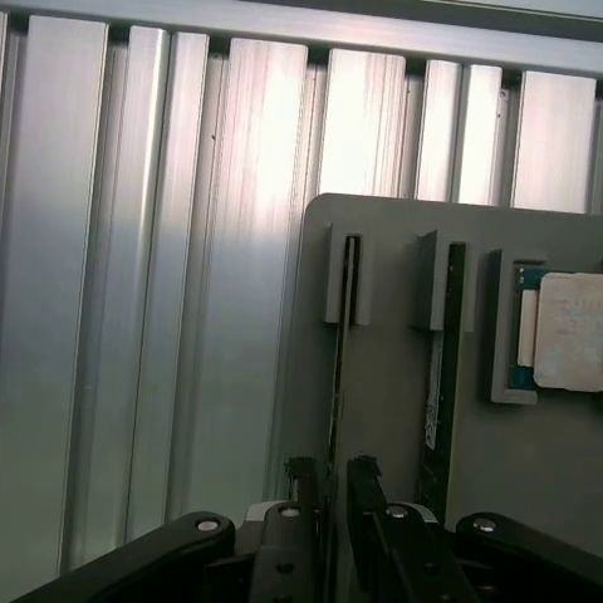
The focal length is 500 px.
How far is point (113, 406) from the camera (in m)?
0.195
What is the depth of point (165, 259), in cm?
19.6
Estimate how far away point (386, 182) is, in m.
0.199
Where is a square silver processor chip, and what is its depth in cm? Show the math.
Pixel: (592, 329)
Edges: (587, 391), (595, 274)
Size in the image = √((595 - 587)² + (391 - 274)²) = 117 px
Real size ≈ 4.3 cm
Distance = focal length · real size / size in the image = 500 · 4.3 / 117 = 18.4 cm
